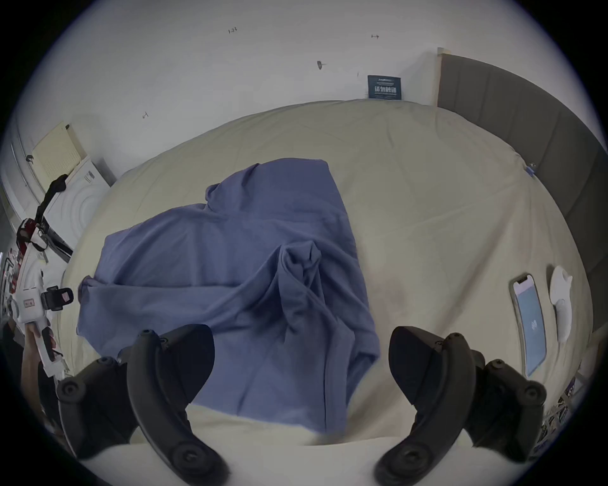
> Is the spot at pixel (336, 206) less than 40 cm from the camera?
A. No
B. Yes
B
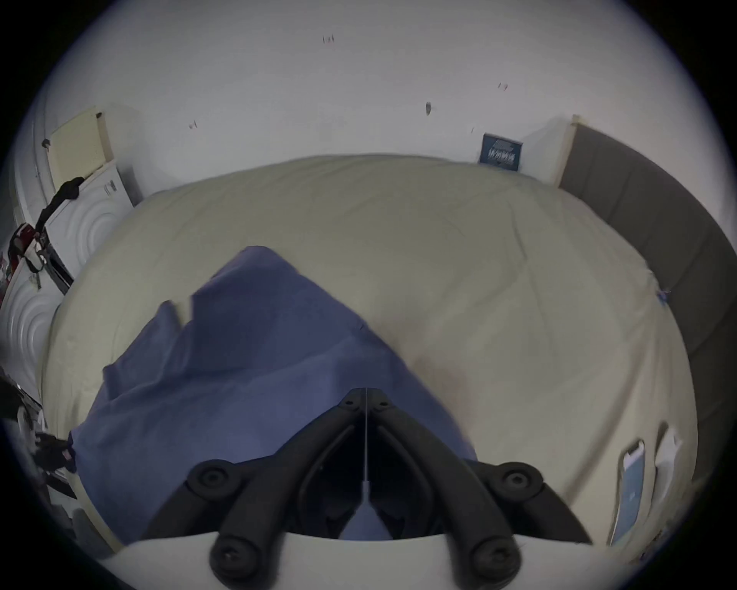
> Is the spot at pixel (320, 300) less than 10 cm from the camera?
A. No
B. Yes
A
